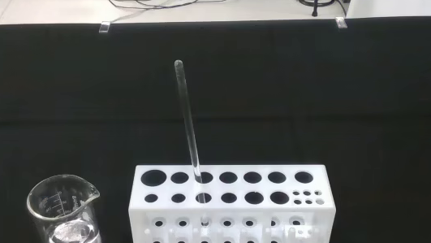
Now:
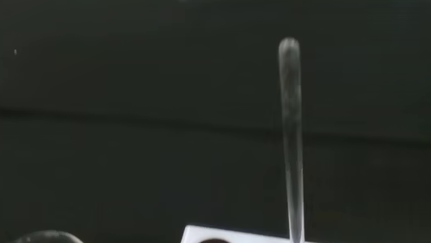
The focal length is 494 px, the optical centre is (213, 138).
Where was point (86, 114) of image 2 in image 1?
[50, 120]
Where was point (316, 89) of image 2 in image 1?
[206, 91]
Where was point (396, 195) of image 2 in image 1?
[256, 148]
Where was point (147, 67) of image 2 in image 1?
[87, 85]
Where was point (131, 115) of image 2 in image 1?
[83, 118]
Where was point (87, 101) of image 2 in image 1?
[48, 112]
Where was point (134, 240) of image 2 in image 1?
[100, 191]
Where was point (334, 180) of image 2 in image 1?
[220, 144]
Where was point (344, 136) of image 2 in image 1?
[225, 118]
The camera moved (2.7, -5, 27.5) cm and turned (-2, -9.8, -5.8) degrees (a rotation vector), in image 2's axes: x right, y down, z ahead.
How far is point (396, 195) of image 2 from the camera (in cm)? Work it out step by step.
Match in image 1: (256, 148)
Lens distortion: small
Without the rotation = (256, 148) rotated by (2, 9.8, 5.8) degrees = (343, 140)
Disparity in y = 140 − 195 = -55 px
Pixels from centre = 140 − 138 = 2 px
Depth = (focal length × move down − pixels from centre × move ahead) / disparity = (494 × (-5) − 2 × 27.5) / (-55) = (-2470 − 55) / (-55) = -2525 / (-55) = 45.9 cm
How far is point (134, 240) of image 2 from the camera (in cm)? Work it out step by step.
Match in image 1: (100, 191)
Lens distortion: small
Without the rotation = (100, 191) rotated by (2, 9.8, 5.8) degrees = (183, 165)
Disparity in y = 165 − 240 = -75 px
Pixels from centre = 165 − 138 = 27 px
Depth = (focal length × move down − pixels from centre × move ahead) / disparity = (494 × (-5) − 27 × 27.5) / (-75) = (-2470 − 742.5) / (-75) = -3212.5 / (-75) = 42.8 cm
